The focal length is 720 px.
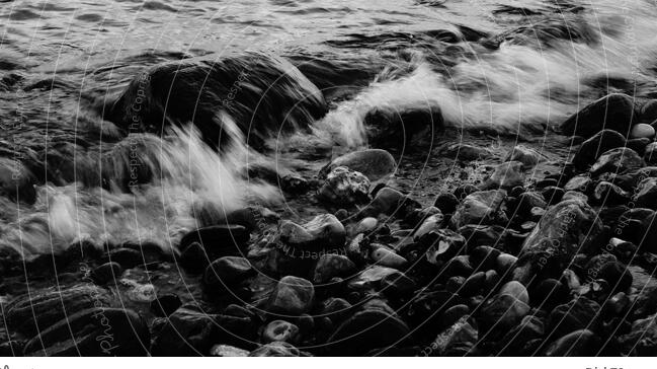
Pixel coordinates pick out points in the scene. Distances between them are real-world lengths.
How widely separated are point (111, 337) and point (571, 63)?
897 cm

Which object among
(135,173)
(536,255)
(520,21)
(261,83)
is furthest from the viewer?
(520,21)

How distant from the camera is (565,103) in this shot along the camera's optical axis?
32.6ft

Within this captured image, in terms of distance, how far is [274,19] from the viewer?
12495 mm

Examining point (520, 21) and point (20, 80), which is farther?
point (520, 21)

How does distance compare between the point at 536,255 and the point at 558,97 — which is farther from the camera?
the point at 558,97

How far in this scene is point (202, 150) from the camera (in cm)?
822

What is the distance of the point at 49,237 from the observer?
6.63 metres

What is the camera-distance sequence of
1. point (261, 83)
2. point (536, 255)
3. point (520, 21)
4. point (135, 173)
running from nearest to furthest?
point (536, 255), point (135, 173), point (261, 83), point (520, 21)

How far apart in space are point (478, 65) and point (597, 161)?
4.17m

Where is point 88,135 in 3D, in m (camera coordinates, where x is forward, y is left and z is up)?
(8.47, 2.81, 0.58)

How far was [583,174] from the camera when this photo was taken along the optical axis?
7.26 meters

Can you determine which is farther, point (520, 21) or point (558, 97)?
point (520, 21)

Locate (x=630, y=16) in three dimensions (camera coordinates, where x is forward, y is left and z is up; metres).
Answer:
(13.78, -5.83, 3.24)

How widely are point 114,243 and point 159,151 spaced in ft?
5.44

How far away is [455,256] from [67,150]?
4692mm

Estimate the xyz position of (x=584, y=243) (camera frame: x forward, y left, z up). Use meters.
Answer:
(5.76, -2.06, -0.48)

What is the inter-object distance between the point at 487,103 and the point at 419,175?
269 centimetres

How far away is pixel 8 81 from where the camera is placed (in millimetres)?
9898

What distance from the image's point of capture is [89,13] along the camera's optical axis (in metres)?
12.5

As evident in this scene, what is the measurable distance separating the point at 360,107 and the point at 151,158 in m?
2.88

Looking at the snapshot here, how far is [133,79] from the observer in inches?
354

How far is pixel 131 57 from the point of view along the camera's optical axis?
10793 mm
